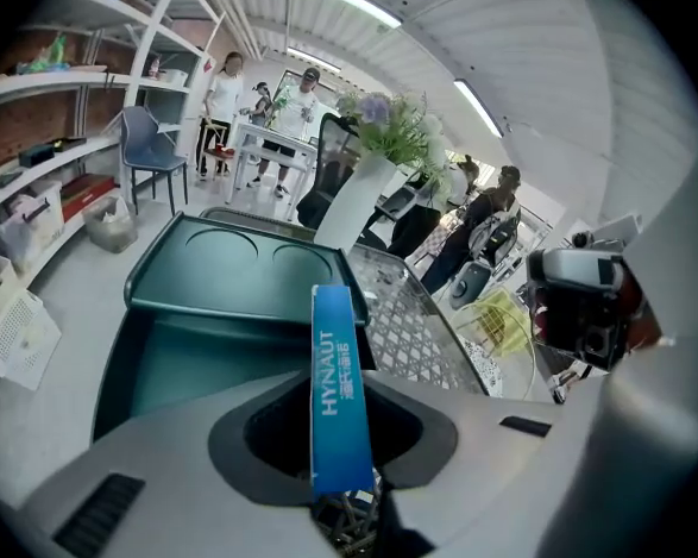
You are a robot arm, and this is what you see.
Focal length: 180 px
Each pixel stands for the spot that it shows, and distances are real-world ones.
Input: How far is pixel 458,150 from pixel 438,276?
Output: 4.79 meters
Input: Measure pixel 291,175 to pixel 429,220, straight line.
Output: 2.33 meters
Input: Find the difference in distance from the camera, pixel 438,276 versus pixel 258,301.
Output: 1.36 meters
